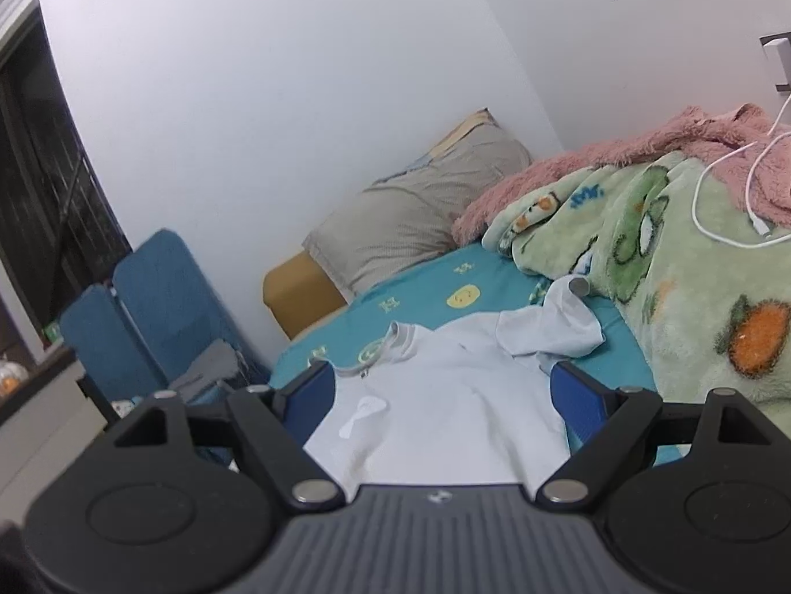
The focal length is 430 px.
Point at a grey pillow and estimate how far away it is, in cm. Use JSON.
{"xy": [417, 220], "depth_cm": 115.3}
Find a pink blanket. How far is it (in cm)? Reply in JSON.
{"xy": [693, 146], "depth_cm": 46.9}
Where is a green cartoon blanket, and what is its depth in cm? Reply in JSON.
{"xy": [722, 313], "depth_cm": 25.5}
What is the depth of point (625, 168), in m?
0.643
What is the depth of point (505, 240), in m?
0.831
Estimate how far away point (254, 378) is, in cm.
124.0
